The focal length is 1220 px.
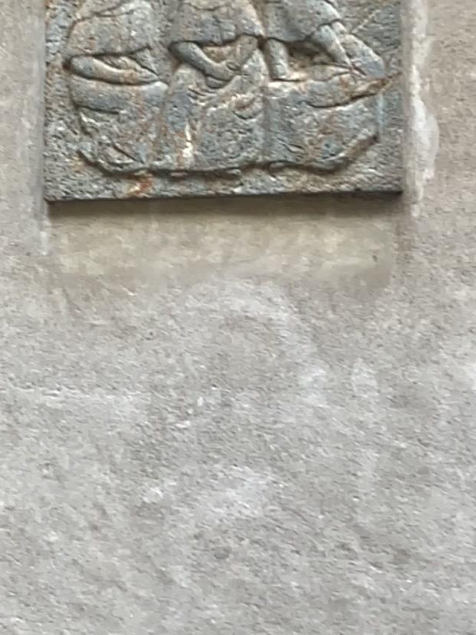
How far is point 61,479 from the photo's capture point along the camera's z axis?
8.56ft

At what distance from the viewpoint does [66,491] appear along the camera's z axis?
2606mm

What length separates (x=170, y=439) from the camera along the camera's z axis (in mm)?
2568

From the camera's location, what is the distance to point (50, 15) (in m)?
2.60

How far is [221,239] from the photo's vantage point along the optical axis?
2554 millimetres

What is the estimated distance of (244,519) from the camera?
2.53 metres

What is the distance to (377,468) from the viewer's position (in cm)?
248

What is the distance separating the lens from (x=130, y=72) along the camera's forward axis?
256 centimetres

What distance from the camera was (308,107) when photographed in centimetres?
249
